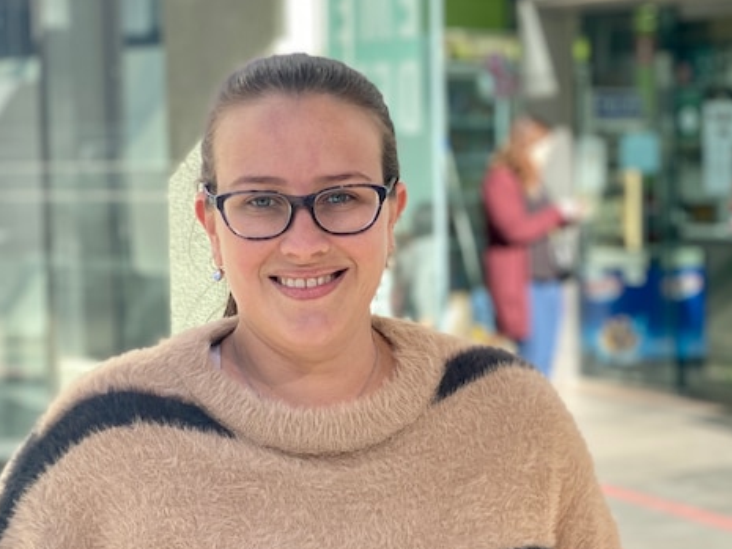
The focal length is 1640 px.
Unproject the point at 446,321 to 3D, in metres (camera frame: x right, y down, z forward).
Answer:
(0.25, 0.14, 5.00)

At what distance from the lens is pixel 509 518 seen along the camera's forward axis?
5.11 ft

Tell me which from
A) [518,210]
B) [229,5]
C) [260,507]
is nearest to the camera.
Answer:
[260,507]

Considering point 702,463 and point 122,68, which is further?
point 702,463

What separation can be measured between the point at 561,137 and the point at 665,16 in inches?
41.9

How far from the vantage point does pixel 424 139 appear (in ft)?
15.2

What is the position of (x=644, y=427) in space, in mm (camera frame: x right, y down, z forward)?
(1463, 802, 8521)

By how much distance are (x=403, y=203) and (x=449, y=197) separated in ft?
26.5

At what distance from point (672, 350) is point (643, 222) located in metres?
0.79

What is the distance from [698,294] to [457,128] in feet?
5.83

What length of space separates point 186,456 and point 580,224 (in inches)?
339

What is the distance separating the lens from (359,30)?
4637 millimetres

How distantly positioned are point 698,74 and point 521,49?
131cm

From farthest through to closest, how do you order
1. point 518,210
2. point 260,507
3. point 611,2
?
point 611,2, point 518,210, point 260,507

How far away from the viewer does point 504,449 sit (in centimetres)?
158

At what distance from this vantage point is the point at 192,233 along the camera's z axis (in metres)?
1.87

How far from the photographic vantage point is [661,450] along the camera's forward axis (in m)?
7.83

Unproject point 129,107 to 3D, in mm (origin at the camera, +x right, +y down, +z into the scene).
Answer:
(-692, -489, 4856)

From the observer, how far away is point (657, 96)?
31.6 ft

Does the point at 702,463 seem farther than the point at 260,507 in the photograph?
Yes

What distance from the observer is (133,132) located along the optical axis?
4869mm

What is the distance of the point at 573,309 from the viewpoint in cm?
1015

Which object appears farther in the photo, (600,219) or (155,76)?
(600,219)
